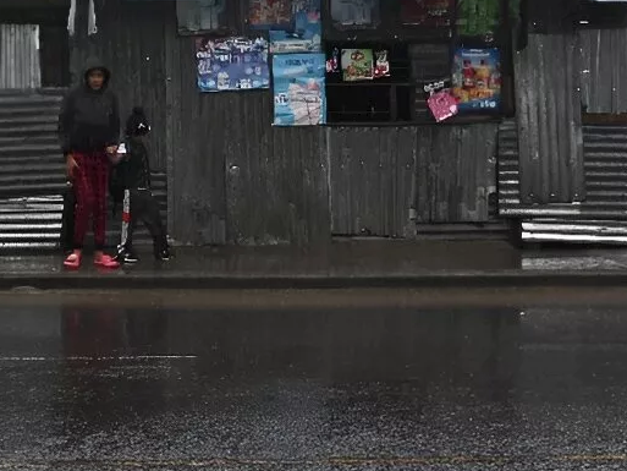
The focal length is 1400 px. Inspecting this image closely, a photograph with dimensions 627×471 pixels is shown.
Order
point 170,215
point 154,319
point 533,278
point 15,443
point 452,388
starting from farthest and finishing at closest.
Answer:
point 170,215 > point 533,278 > point 154,319 > point 452,388 > point 15,443

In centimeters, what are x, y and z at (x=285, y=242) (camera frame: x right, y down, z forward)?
(-32, 8, 1605)

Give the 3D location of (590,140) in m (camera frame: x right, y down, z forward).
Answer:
(3.12, -1.09, 16.27)

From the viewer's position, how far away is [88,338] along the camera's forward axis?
10103 mm

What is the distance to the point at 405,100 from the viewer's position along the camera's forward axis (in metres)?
16.5

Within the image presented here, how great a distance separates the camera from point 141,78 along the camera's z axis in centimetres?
1581

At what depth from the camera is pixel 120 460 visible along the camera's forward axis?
21.2ft

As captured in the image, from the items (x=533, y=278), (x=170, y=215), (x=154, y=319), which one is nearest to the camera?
(x=154, y=319)

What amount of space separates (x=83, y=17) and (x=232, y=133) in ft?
7.03

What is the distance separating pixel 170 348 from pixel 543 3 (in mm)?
8176

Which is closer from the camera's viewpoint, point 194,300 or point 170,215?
point 194,300

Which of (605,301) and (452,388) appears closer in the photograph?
(452,388)

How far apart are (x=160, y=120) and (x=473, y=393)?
8379mm

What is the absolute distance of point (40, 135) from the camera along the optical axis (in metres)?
15.6

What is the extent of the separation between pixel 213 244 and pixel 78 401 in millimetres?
8313

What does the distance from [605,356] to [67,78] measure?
27.1ft

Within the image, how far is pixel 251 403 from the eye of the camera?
307 inches

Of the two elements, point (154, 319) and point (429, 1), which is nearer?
point (154, 319)

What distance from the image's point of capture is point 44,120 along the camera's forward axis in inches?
614

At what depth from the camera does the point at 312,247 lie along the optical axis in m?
15.9

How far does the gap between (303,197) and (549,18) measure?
3.44 m

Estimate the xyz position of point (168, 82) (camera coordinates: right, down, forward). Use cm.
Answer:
(-164, -173, 1581)

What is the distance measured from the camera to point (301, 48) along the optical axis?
1592 centimetres
